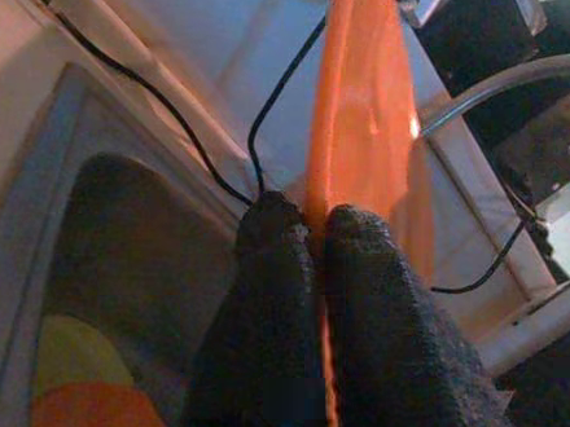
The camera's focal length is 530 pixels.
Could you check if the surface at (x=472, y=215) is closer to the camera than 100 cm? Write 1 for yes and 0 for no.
1

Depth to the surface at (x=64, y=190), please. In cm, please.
Roughly 26.7 cm.

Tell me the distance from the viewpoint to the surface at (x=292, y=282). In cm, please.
7.0 cm.

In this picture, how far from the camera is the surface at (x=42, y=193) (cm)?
That's 24.6 cm.

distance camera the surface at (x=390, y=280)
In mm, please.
It's about 72 mm away.

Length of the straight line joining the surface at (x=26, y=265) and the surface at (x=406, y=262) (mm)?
About 176 mm.

